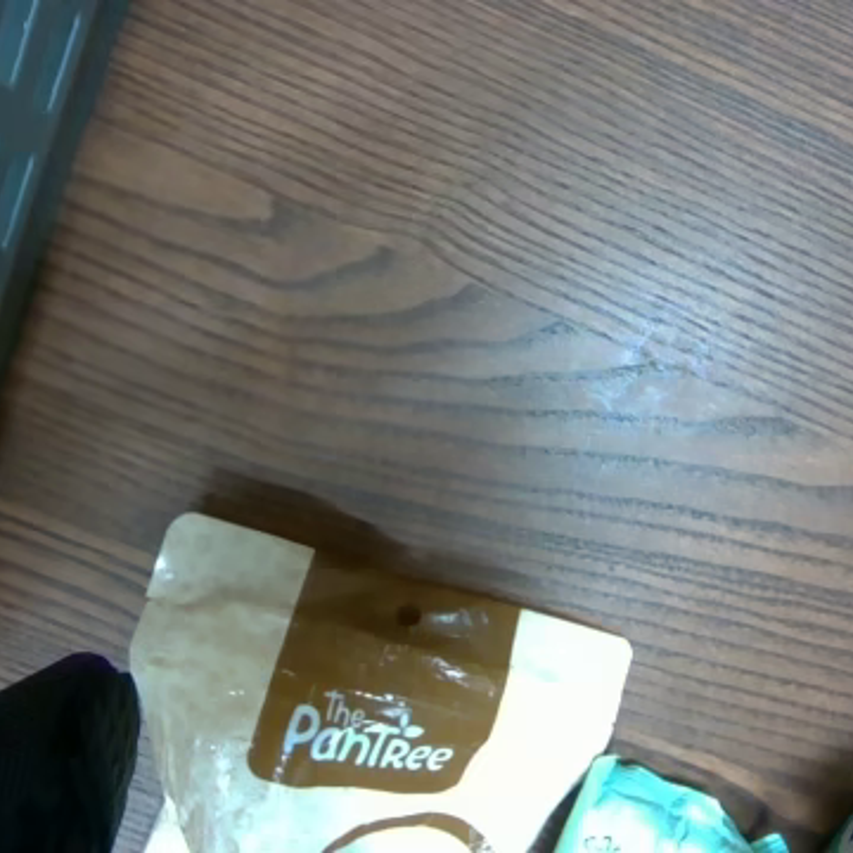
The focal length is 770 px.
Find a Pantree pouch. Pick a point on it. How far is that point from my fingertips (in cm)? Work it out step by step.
Where the fingertips would meet: at (484, 700), depth ~ 9.5 cm
Pantree pouch: at (380, 709), depth ~ 22.8 cm
Forward = object depth - fingertip depth = 22.8 - 9.5 = 13.3 cm
Right of the fingertips ~ -3.2 cm
Down from the fingertips ~ 5.0 cm
Distance = sqrt(forward**2 + right**2 + down**2) = sqrt(13.3**2 + (-3.2)**2 + 5.0**2) = 14.6 cm
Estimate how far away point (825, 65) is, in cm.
24.9
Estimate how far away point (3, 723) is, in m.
0.075
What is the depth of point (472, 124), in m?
0.244
